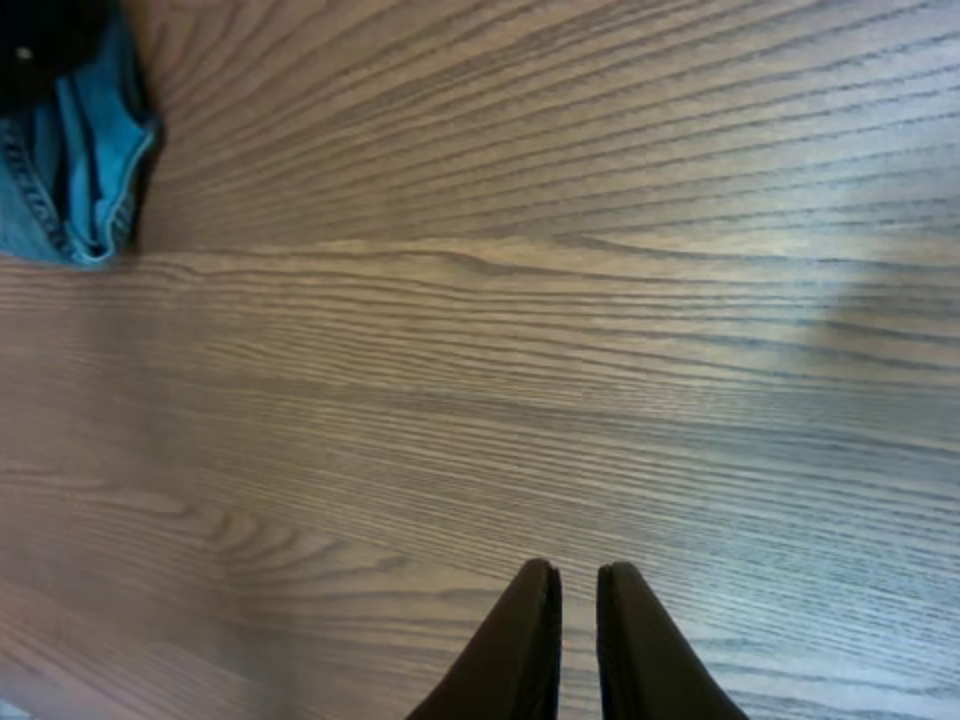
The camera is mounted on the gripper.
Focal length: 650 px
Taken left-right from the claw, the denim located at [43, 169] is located 0.31 meters left.
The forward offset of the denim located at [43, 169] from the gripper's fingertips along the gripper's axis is 0.31 meters.
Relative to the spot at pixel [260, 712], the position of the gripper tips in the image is higher.
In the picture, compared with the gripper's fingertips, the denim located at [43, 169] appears higher.
